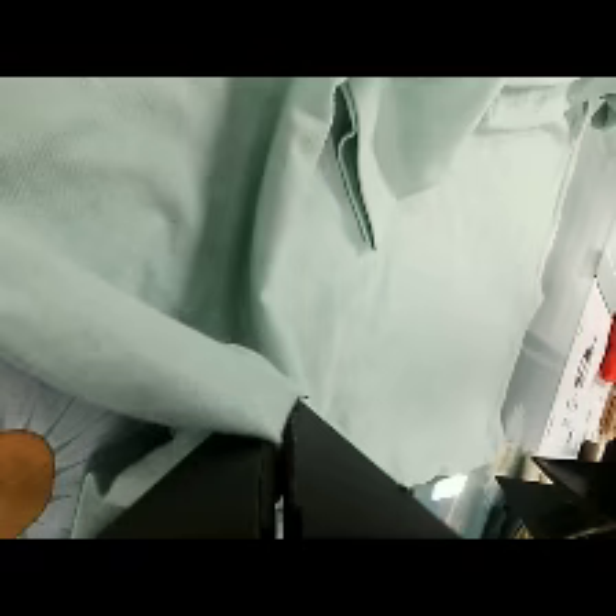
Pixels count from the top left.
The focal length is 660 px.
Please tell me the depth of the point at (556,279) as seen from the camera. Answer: 25.5 inches, roughly.
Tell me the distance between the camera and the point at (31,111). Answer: Roughly 6.4 inches.
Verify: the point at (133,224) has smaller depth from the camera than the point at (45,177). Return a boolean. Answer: false
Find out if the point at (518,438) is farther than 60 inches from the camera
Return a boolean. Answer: false
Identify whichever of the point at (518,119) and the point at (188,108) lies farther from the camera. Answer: I'd go with the point at (518,119).
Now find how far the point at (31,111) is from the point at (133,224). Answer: About 1.8 inches.
